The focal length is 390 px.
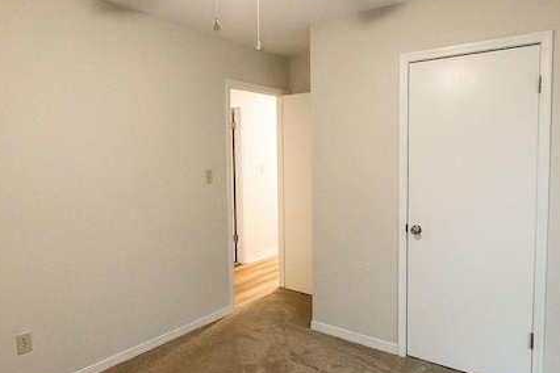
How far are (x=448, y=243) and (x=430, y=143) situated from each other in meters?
0.65

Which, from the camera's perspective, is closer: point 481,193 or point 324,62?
point 481,193

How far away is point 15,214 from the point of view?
2.29 meters

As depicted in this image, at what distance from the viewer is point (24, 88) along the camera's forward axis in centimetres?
230

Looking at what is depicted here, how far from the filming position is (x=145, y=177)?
2.89m

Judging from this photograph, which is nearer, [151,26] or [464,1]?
[464,1]

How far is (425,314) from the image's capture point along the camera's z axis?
2.60 m

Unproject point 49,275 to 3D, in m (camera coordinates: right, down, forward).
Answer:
(-1.36, 0.53, 2.43)

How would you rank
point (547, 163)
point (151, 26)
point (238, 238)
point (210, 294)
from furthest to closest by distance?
point (238, 238) > point (210, 294) > point (151, 26) > point (547, 163)

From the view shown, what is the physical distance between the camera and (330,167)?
298 centimetres

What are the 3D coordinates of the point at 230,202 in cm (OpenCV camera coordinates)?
(-42, 15, 352)

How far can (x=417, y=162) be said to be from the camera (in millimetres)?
2539

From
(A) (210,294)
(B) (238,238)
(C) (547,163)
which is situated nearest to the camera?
(C) (547,163)

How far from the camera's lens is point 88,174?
8.48 ft

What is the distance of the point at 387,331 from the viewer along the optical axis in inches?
110

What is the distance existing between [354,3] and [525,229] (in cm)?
177

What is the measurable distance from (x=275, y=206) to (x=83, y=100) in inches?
129

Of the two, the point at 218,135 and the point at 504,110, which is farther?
the point at 218,135

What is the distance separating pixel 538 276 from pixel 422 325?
2.68 ft

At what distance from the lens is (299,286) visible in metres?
4.11

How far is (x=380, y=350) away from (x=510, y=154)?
1621 mm

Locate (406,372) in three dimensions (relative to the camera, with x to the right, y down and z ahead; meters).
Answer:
(0.83, 1.20, 2.50)

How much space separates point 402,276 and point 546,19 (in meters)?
1.76
